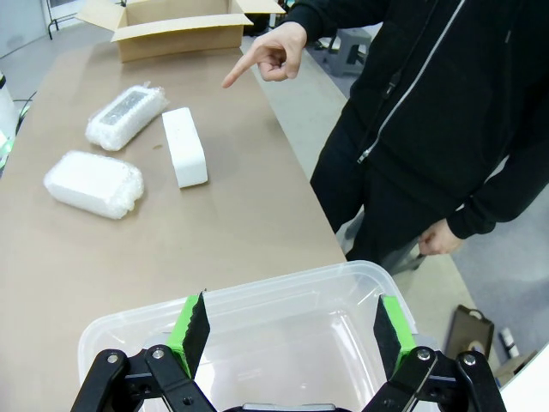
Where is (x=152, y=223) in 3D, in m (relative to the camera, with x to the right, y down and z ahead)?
(-0.182, 0.015, 0.440)

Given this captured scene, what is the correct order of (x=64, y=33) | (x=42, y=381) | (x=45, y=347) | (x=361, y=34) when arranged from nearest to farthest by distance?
(x=42, y=381) → (x=45, y=347) → (x=361, y=34) → (x=64, y=33)

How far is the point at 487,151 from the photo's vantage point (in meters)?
0.414

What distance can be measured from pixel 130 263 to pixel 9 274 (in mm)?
221

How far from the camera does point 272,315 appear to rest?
1.168 feet

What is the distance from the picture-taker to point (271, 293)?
31.0 cm

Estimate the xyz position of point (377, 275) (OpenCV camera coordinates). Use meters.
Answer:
(0.110, 0.066, 0.320)

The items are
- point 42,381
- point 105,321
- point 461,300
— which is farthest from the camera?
point 461,300

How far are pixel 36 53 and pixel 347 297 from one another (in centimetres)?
371.7

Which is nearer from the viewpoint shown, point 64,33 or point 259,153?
point 259,153

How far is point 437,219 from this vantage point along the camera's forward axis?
576 millimetres

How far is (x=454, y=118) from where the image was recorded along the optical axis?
0.418m

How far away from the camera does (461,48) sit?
0.350m

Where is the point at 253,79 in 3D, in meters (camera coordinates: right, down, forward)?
(-0.051, -0.320, 0.697)

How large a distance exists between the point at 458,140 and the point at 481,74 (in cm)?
11.9

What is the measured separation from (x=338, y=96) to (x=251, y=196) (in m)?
2.047

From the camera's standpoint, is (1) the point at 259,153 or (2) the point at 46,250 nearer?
(2) the point at 46,250

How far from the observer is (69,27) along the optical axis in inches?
103.88

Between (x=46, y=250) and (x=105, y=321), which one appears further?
(x=46, y=250)

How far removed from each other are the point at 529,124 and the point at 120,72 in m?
0.889

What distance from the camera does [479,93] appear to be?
0.369m

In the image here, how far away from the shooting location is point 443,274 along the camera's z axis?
1462mm

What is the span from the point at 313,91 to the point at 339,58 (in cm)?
47.8
